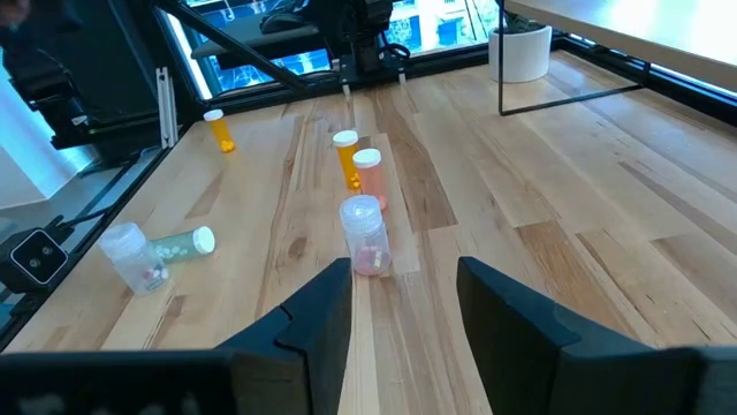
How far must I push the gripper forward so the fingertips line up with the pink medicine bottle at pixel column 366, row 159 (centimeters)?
24.5 centimeters.
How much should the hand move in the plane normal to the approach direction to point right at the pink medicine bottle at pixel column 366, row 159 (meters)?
Left: 0.020 meters and down: 0.023 meters.
